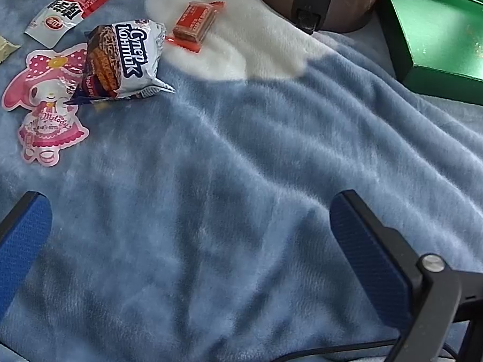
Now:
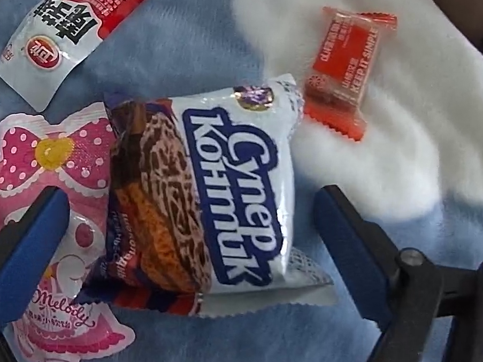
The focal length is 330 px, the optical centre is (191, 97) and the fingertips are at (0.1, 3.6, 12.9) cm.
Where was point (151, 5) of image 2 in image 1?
[108, 4]
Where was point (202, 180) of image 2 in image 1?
[120, 43]
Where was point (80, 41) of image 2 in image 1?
[73, 18]
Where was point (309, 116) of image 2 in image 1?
[174, 43]
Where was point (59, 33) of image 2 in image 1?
[62, 14]
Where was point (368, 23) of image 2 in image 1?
[206, 5]
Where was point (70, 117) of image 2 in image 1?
[66, 49]
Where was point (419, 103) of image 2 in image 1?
[233, 38]
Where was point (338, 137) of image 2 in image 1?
[188, 51]
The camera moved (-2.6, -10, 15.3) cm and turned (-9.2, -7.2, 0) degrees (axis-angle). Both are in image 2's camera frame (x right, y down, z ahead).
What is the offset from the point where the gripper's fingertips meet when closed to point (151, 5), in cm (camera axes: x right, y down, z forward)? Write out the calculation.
Match in image 1: (108, 4)
Lens distortion: too large to triangulate
Estimated depth ≈ 15.7 cm
Right of the camera = (x - centre x) × depth / focal length = (151 - 191) × 15.7 / 330 = -1.9 cm
Down from the camera = (y - centre y) × depth / focal length = (5 - 97) × 15.7 / 330 = -4.4 cm
Offset = (right, down, depth) - fingertips = (-1.9, -4.4, 15.7) - (0.1, 3.6, 12.9) = (-2.0, -8.0, 2.8) cm
Would closing now pinch that exact spot? no
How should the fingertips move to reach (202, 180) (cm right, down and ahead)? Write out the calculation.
Match in image 1: (120, 43)
Lens distortion: small
With the camera's turn undone = (120, 43) rotated by (9.2, 7.2, 0) degrees = (161, -12)
Parallax in y = -12 - 180 = -192 px
Pixels from centre = -12 - 97 = -109 px
Depth = (focal length × move down - pixels from centre × move ahead) / parallax = (330 × (-10) - (-109) × 15.3) / (-192) = (-3300 - (-1667.7)) / (-192) = -1632.3 / (-192) = 8.5 cm
Right of the camera = (x - centre x) × depth / focal length = (202 - 191) × 8.5 / 330 = 0.3 cm
Down from the camera = (y - centre y) × depth / focal length = (180 - 97) × 8.5 / 330 = 2.1 cm
Offset = (right, down, depth) - fingertips = (0.3, 2.1, 8.5) - (0.1, 3.6, 12.9) = (0.2, -1.5, -4.4) cm
Would closing now pinch that exact spot? no
